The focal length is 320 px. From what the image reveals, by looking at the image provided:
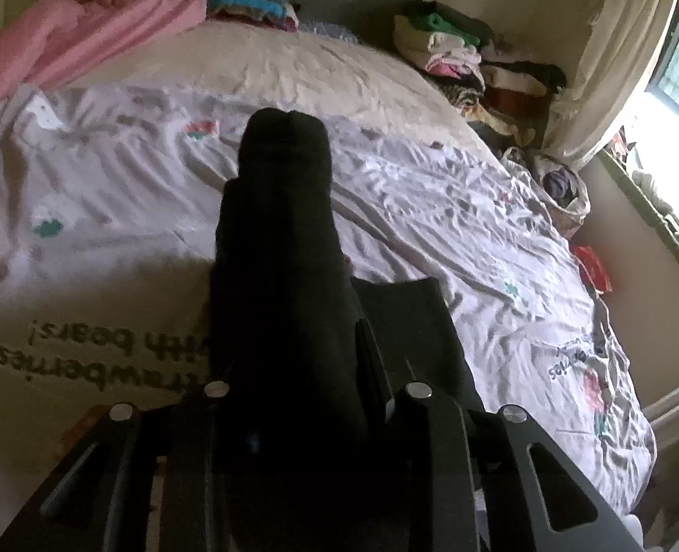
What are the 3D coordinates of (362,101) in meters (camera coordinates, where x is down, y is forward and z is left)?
(-0.442, 0.725, -0.064)

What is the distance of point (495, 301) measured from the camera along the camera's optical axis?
381mm

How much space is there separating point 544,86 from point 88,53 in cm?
211.8

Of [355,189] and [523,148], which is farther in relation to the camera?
[523,148]

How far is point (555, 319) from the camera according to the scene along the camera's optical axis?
0.407 metres

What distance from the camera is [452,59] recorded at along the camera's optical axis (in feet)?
3.942

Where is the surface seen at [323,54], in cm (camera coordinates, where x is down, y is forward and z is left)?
(-80.4, 95.8, 4.4)

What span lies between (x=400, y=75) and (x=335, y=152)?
2.893 ft

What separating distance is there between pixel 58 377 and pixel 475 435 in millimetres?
259

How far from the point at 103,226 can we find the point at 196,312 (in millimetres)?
127

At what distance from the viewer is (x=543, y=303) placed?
1.406 feet

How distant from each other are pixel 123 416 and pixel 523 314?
1.452ft

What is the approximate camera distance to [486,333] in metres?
0.343

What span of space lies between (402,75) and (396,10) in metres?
0.760

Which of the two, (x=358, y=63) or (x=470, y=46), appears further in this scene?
(x=470, y=46)

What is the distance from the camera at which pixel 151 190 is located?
293mm

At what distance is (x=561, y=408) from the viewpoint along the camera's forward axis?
11.88 inches

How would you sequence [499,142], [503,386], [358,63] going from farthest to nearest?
1. [499,142]
2. [358,63]
3. [503,386]

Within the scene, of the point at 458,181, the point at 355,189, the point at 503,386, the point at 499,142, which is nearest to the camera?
the point at 503,386

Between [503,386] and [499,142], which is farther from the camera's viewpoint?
[499,142]

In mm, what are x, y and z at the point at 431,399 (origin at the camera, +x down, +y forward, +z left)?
(34, 80, -25)

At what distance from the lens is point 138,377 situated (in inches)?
7.41

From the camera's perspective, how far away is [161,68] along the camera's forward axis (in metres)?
0.540
